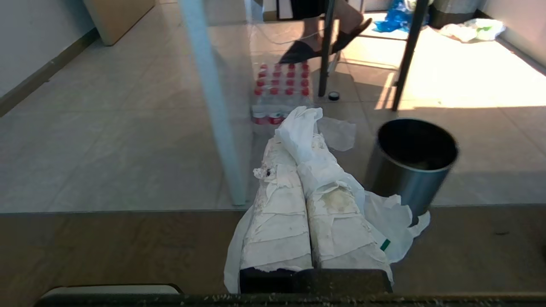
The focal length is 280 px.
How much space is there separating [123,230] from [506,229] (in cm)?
121.2

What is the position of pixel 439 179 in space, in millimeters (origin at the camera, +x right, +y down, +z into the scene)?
(395, 57, 654)

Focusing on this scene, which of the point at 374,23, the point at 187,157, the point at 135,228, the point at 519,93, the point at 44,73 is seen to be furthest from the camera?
the point at 374,23

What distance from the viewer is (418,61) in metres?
1.610

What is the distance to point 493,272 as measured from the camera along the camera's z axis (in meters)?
0.754

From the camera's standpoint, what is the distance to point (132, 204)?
97.4 cm

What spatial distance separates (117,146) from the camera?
1.203m

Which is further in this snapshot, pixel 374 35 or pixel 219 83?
pixel 374 35

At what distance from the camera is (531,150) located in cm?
106.4

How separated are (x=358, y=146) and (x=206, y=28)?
78.4cm

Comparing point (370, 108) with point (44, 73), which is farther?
point (44, 73)

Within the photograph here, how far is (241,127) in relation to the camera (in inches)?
35.53

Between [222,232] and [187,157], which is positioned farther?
[187,157]

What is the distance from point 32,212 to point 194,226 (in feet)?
1.985

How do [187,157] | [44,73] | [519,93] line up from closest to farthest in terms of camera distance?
[187,157] < [519,93] < [44,73]

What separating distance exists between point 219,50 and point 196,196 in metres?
0.549

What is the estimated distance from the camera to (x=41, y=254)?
86.0cm

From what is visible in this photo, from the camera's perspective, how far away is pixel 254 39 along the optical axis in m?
1.946

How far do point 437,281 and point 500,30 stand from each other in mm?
1761

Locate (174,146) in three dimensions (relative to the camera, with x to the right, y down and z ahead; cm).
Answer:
(-42.7, -3.8, 118.0)

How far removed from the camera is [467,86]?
55.10 inches

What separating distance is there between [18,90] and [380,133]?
6.189 feet

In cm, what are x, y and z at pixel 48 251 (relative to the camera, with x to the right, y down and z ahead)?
(-71.5, 30.3, 86.8)
